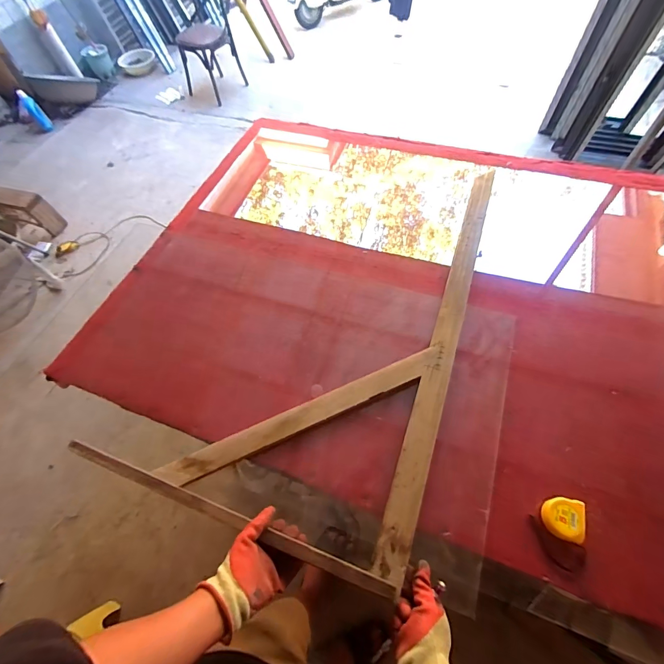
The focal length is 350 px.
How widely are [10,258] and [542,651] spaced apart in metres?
3.183

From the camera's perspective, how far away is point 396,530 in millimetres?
651

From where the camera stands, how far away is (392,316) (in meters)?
0.931

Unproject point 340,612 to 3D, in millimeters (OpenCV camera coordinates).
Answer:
(29, 1000, 1254)

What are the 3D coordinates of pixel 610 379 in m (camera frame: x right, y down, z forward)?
(0.639, 0.110, 0.805)

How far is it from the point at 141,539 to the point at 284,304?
1.315 m

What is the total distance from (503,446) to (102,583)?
1.727 meters

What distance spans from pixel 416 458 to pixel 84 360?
88.8cm

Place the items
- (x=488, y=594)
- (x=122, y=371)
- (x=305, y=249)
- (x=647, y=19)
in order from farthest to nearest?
(x=647, y=19), (x=488, y=594), (x=305, y=249), (x=122, y=371)

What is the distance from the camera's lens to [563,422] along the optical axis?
2.527ft

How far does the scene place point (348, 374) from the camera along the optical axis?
0.879m

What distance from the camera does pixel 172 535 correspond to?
58.35 inches

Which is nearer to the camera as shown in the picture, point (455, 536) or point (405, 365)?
point (455, 536)

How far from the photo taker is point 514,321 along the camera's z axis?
0.899 meters

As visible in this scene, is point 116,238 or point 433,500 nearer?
point 433,500

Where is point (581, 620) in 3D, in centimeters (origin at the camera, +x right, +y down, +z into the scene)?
(89.5, 103.2, 125.8)

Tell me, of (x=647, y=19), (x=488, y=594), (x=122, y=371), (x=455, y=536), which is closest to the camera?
(x=455, y=536)

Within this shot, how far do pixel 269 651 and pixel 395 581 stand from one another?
260 mm

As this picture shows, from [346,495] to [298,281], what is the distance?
0.570 meters

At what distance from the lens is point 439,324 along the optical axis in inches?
34.29

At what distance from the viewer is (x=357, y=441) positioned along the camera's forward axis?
0.768 m

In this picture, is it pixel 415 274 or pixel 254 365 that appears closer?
pixel 254 365

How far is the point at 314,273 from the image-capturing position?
3.336ft
